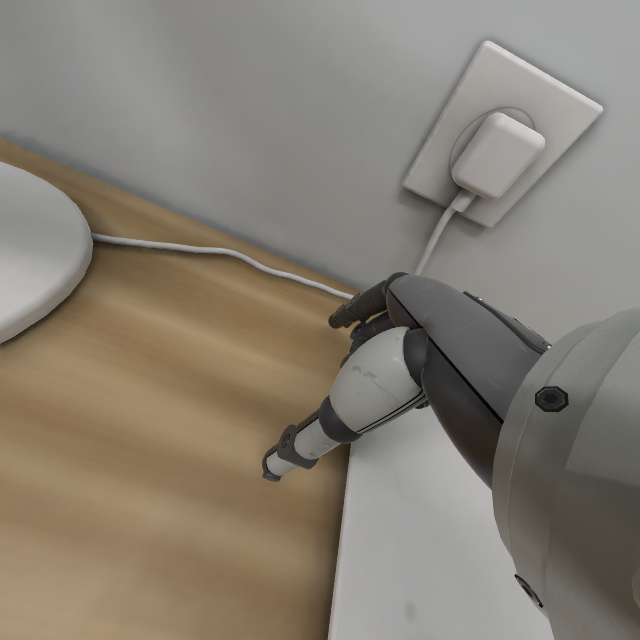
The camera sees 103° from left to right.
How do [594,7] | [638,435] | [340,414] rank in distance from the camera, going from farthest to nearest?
[594,7]
[340,414]
[638,435]

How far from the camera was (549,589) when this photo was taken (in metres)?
0.031

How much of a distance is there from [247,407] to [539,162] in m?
0.257

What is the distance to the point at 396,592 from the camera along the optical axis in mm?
121

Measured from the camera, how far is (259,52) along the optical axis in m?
0.169

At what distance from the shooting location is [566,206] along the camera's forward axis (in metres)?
0.195

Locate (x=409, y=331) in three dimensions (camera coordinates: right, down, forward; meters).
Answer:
(0.030, 0.004, 0.085)

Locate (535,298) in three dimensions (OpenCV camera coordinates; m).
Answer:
(0.218, -0.022, 0.257)

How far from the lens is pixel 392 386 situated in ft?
0.244

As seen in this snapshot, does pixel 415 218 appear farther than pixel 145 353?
Yes

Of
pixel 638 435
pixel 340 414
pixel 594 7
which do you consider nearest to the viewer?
pixel 638 435

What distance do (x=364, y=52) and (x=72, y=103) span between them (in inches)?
9.65

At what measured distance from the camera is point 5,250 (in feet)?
0.501

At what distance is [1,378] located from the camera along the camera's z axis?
0.441 ft

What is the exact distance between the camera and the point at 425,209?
0.218 m

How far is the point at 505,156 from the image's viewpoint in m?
0.155

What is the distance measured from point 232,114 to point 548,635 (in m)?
0.378

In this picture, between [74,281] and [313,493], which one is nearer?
[313,493]

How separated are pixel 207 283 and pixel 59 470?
143 millimetres

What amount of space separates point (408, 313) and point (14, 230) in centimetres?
24.3

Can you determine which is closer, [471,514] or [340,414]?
[340,414]

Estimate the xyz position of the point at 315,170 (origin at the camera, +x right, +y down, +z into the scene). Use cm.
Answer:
(-0.4, -12.6, 21.4)

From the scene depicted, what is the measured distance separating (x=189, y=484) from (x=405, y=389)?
130mm
